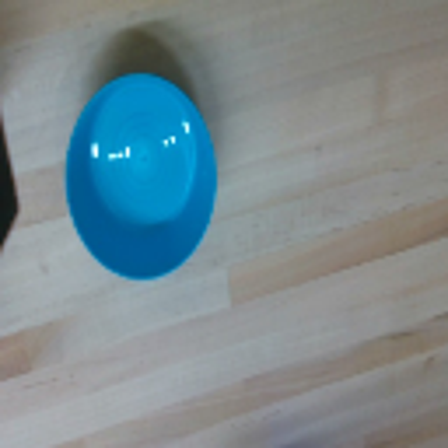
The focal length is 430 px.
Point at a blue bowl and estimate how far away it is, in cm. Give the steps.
Position in the image: (141, 176)
Edge pixels: (68, 176), (215, 176)
Size in pixels = 215 - 68 = 147 px
Actual size ≈ 11.8 cm
Distance = focal length · actual size / size in pixels = 430 · 11.8 / 147 = 34.5 cm
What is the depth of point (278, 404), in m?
0.490
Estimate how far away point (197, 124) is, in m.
0.359
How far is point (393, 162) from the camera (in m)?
0.420
